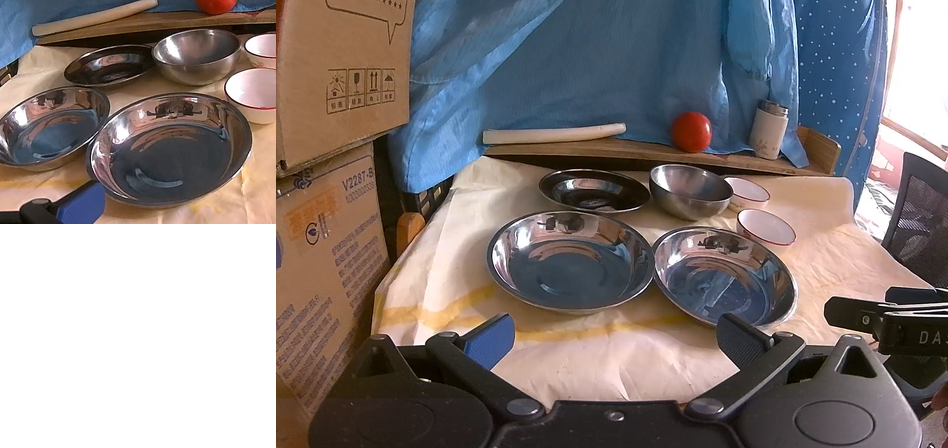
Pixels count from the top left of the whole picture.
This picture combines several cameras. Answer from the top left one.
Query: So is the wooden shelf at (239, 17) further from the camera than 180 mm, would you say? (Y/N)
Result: Y
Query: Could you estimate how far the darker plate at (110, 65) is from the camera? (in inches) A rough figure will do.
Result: 21 in
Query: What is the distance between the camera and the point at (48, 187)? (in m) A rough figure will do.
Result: 0.31 m
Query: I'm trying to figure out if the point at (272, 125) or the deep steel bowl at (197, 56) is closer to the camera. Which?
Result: The point at (272, 125)
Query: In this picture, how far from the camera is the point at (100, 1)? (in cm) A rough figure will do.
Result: 55 cm
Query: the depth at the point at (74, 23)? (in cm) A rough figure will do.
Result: 53 cm
